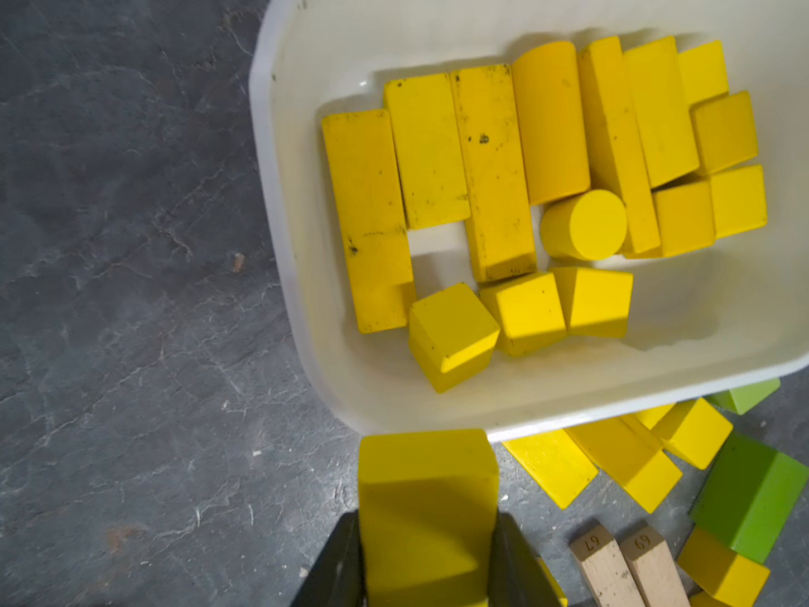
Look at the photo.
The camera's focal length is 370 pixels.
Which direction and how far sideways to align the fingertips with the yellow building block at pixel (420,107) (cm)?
For the yellow building block at pixel (420,107): 0.1cm to the left.
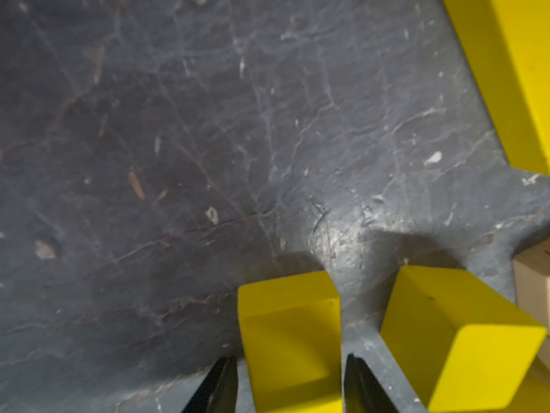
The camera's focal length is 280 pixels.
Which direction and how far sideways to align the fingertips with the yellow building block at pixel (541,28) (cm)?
For the yellow building block at pixel (541,28): 5.9cm to the right.
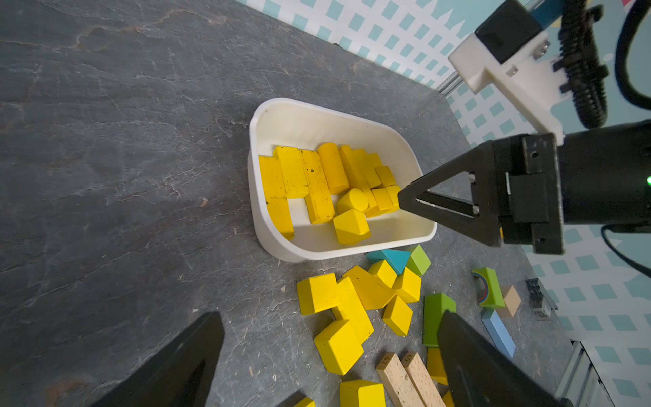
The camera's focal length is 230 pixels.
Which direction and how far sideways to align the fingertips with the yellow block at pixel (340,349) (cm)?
For the yellow block at pixel (340,349): 1.1cm to the right.
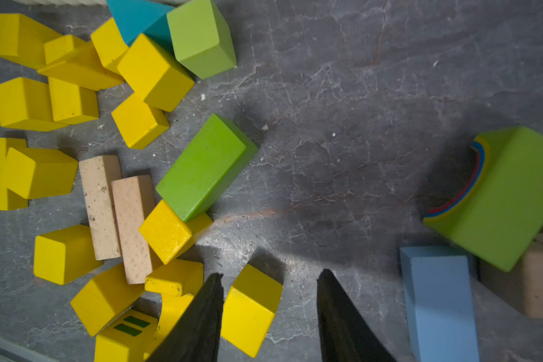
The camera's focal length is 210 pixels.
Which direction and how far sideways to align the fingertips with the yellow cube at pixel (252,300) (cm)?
For the yellow cube at pixel (252,300): 1.0cm to the left.
